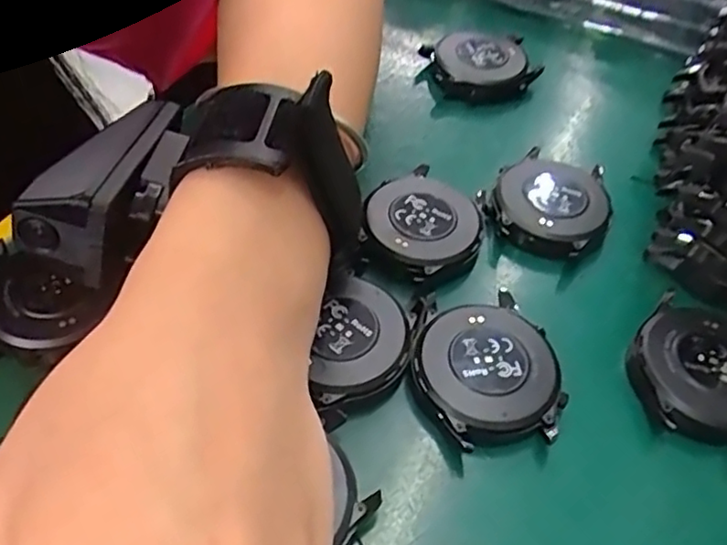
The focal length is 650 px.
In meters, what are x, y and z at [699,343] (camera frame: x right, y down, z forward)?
(0.105, 0.022, 0.205)

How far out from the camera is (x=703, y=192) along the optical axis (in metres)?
0.219

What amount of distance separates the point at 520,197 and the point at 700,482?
11.2cm

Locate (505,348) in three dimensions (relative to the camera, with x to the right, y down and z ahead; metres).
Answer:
(0.043, 0.023, 0.199)

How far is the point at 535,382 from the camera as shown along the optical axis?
0.637ft

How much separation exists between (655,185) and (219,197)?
180 mm

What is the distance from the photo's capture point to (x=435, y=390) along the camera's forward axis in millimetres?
192

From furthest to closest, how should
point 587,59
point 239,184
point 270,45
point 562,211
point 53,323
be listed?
point 587,59 → point 562,211 → point 270,45 → point 53,323 → point 239,184

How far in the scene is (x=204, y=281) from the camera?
15.7cm

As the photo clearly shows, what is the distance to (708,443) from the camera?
194 mm

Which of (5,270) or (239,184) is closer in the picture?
(239,184)

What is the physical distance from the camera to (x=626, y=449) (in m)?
0.202

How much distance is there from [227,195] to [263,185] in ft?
0.033

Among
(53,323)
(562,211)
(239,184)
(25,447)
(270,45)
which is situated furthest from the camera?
(562,211)

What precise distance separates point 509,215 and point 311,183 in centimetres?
8.6

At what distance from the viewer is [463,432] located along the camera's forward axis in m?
0.185

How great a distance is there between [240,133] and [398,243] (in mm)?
74

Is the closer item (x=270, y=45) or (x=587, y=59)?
(x=270, y=45)

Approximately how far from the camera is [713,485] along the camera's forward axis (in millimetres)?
193

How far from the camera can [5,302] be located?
19.8 centimetres

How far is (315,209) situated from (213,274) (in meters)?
0.042

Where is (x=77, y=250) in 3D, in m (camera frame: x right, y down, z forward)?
(-0.082, -0.006, 0.187)

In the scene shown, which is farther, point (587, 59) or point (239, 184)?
point (587, 59)
